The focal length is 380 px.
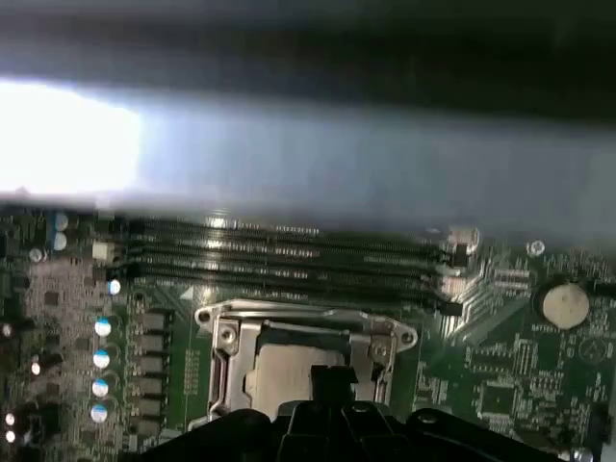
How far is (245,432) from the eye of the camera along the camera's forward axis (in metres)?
0.103

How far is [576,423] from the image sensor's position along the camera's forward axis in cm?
17.8

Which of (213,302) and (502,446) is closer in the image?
(502,446)

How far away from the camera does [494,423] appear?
0.588 ft

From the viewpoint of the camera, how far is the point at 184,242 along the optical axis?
0.580ft

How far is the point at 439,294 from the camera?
0.173 m

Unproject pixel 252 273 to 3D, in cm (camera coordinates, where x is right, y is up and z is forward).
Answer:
(-2.5, -1.7, 17.7)

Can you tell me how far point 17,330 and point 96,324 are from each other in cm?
4.1

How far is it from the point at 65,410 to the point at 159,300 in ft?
0.245

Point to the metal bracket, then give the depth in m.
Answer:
(308,318), 0.176 m

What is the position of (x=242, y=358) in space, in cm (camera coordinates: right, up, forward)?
(-3.0, -5.6, 17.5)

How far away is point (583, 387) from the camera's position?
6.93 inches

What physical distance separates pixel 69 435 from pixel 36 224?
4.17 inches

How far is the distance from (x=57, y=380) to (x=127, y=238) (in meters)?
0.085

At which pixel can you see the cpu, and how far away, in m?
(289, 371), 0.173 m

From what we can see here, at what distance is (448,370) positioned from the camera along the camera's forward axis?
178 millimetres

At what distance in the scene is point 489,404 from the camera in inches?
7.03
